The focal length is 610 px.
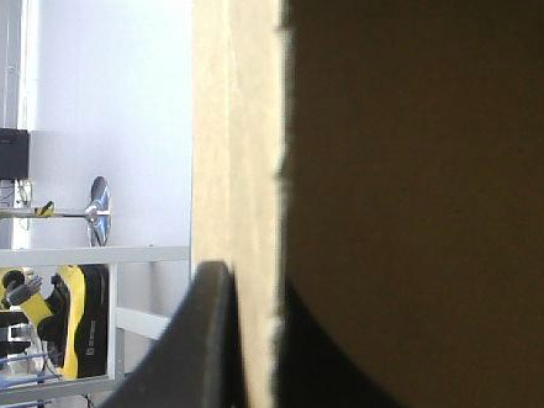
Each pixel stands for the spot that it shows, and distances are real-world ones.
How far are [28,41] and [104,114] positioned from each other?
1.500 metres

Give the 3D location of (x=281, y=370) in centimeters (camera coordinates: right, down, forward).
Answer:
(0.1, 2.1, 8.1)

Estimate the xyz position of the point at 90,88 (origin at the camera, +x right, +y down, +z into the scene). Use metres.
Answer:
(-0.924, -0.590, 3.030)

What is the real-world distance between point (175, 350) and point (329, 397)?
0.074ft

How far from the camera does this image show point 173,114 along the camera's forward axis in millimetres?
2327

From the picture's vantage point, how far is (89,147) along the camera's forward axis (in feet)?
9.930

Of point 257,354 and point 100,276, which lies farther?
point 100,276

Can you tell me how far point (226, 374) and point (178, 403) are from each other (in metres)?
0.014

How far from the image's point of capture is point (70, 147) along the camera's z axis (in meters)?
3.247

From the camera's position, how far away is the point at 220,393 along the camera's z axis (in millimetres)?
78

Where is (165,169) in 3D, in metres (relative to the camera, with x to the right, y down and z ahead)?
(-0.416, -0.135, 2.368)

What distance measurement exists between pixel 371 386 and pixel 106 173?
2877 mm

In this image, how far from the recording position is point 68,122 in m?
3.294

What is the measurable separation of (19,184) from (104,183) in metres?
1.279

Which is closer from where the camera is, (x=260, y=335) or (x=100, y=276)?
(x=260, y=335)

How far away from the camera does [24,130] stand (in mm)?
3844

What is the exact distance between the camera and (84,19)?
10.226 ft

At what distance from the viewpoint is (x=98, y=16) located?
2971 mm

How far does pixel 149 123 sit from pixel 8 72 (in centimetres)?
194.9

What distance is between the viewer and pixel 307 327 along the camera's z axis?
92 millimetres

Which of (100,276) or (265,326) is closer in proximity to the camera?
(265,326)
